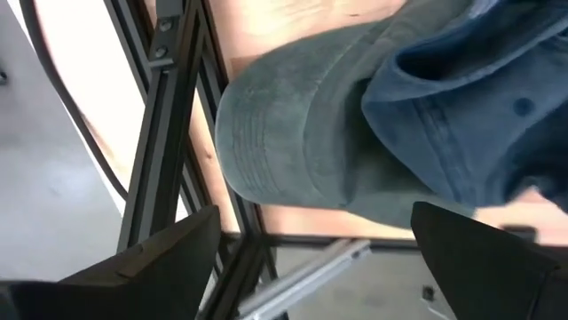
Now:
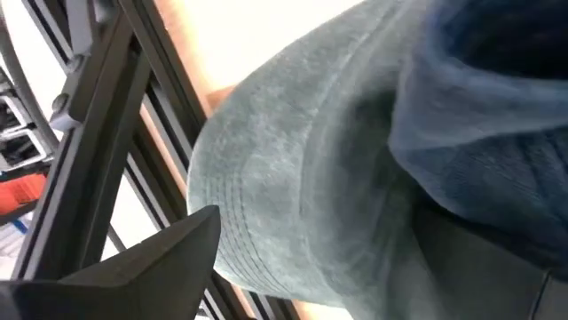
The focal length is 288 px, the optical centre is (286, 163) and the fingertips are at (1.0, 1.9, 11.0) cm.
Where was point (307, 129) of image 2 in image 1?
[314, 90]
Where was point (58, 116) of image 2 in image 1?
[159, 59]
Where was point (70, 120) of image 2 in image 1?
[169, 63]
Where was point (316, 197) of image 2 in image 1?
[316, 127]
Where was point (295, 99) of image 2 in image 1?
[307, 73]
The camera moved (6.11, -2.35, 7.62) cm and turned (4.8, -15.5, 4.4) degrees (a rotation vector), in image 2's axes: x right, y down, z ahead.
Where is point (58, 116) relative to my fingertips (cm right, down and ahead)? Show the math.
Match in image 1: (159, 59)
Lens distortion: small
Corrected for the turn = (159, 59) rotated by (-4.8, 15.5, -4.4) degrees = (240, 99)
Shift in x = 240 − 58 = 182 px
Pixels from centre = 240 − 286 = -46 px
Depth = (focal length × move right − pixels from centre × move ahead) / shift = (288 × 6.11 − (-46) × 7.62) / 182 = (1759.68 − (-350.52)) / 182 = 2110.2 / 182 = 11.6 cm
Right of the camera = (x − centre x) × depth / focal length = (58 − 286) × 11.6 / 288 = -9.2 cm
Down from the camera = (y − centre y) × depth / focal length = (116 − 163) × 11.6 / 288 = -1.9 cm
From the fingertips = (right, down, depth) − fingertips = (-9.2, -1.9, 11.6) − (1.0, 1.9, 11.0) = (-10.2, -3.8, 0.6) cm
Between the fingers? no
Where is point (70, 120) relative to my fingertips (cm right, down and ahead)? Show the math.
Match in image 1: (169, 63)
Lens distortion: small
Corrected for the turn = (169, 63) rotated by (-4.8, 15.5, -4.4) degrees = (249, 101)
Shift in x = 249 − 70 = 179 px
Pixels from centre = 249 − 286 = -37 px
Depth = (focal length × move right − pixels from centre × move ahead) / shift = (288 × 6.11 − (-37) × 7.62) / 179 = (1759.68 − (-281.94)) / 179 = 2041.62 / 179 = 11.4 cm
Right of the camera = (x − centre x) × depth / focal length = (70 − 286) × 11.4 / 288 = -8.6 cm
Down from the camera = (y − centre y) × depth / focal length = (120 − 163) × 11.4 / 288 = -1.7 cm
From the fingertips = (right, down, depth) − fingertips = (-8.6, -1.7, 11.4) − (1.0, 1.9, 11.0) = (-9.6, -3.6, 0.4) cm
Between the fingers? no
